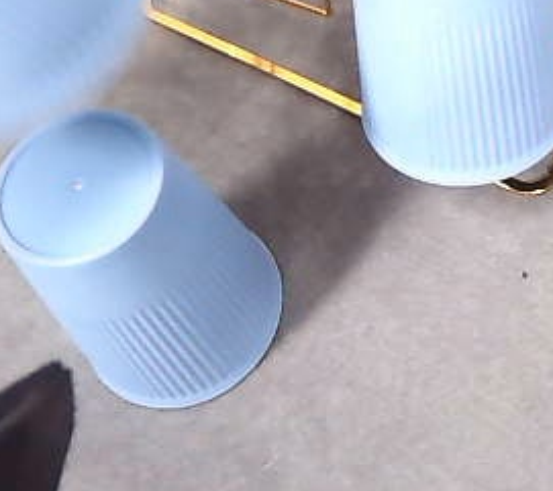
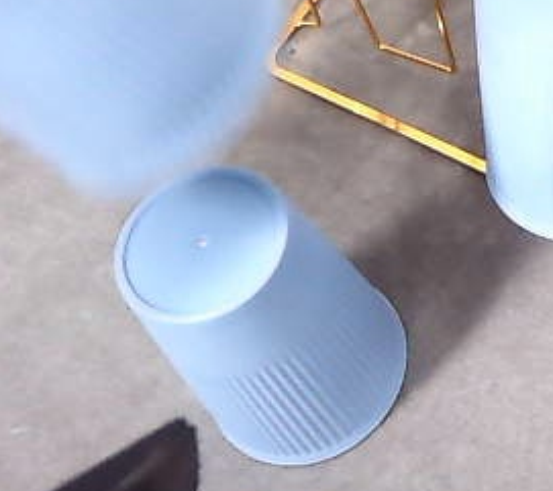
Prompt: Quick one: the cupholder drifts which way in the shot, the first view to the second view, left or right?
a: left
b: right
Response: b

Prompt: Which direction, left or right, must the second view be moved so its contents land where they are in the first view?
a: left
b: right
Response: a

